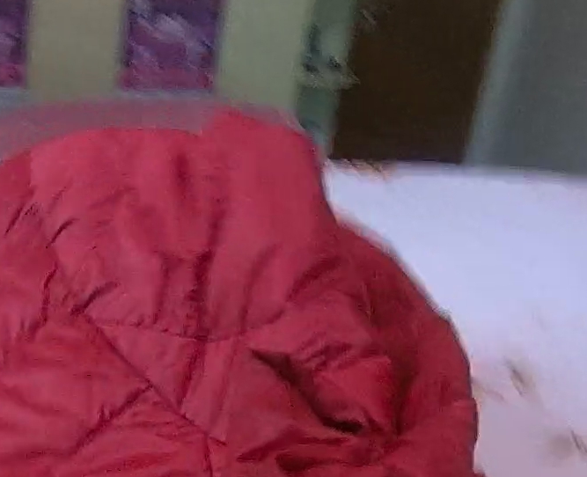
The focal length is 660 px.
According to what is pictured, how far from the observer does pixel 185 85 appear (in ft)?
8.397

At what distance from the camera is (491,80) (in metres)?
3.411

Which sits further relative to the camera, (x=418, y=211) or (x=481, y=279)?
(x=418, y=211)

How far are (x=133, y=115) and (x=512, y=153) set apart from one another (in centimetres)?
215.8

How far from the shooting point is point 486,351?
17.76 inches

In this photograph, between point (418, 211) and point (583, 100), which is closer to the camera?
point (418, 211)

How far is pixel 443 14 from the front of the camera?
10.414 feet

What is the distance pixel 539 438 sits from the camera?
36.0 cm

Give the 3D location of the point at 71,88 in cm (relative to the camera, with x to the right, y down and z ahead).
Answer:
(-85.8, -61.4, 242.3)

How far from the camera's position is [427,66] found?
3.274m

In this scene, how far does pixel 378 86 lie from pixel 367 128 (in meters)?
0.228

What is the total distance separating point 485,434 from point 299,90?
2738mm

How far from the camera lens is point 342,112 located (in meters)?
3.239

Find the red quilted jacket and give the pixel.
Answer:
(151,351)

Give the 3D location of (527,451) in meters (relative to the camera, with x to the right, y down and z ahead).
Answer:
(0.137, 0.120, 0.349)

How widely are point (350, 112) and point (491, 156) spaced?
864 millimetres

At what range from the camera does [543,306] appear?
0.537 meters

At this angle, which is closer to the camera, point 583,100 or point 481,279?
point 481,279
